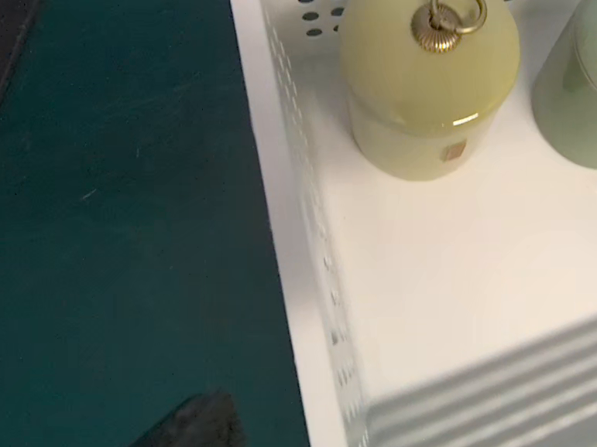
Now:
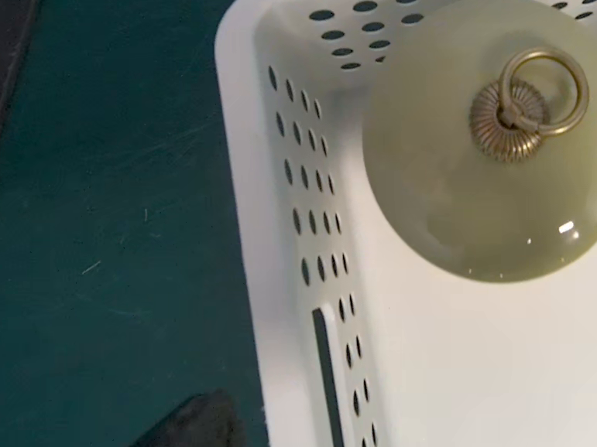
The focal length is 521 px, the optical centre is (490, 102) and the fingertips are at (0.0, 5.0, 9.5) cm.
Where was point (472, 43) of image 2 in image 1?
out of view
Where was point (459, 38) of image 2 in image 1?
out of view
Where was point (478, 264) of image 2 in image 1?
[420, 115]
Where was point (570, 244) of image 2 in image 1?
[479, 106]
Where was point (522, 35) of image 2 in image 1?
out of view
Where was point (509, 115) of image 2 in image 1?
[437, 20]
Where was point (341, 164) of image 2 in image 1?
[306, 110]
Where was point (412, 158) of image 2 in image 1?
[377, 51]
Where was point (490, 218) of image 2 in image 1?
[428, 87]
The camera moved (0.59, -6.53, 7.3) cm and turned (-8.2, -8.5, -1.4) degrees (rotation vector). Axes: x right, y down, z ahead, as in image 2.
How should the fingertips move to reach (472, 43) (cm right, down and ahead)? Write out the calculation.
Match in image 1: out of view, so can't triangulate
Depth by eye ≈ 14.9 cm
Right of the camera = (x - centre x) * depth / focal length = (472 - 490) * 14.9 / 521 = -0.5 cm
Down from the camera = (y - centre y) * depth / focal length = (43 - 102) * 14.9 / 521 = -1.7 cm
Offset = (right, down, depth) - fingertips = (-0.5, -1.7, 14.9) - (0.0, 5.0, 9.5) = (-0.5, -6.7, 5.4) cm
Between the fingers? no
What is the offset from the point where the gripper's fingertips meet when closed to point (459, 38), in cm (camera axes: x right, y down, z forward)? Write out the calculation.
Match in image 1: out of view, so can't triangulate
Depth by eye ≈ 15.0 cm
Right of the camera = (x - centre x) * depth / focal length = (459 - 490) * 15.0 / 521 = -0.9 cm
Down from the camera = (y - centre y) * depth / focal length = (38 - 102) * 15.0 / 521 = -1.8 cm
Offset = (right, down, depth) - fingertips = (-0.9, -1.8, 15.0) - (0.0, 5.0, 9.5) = (-0.9, -6.8, 5.5) cm
Between the fingers? no
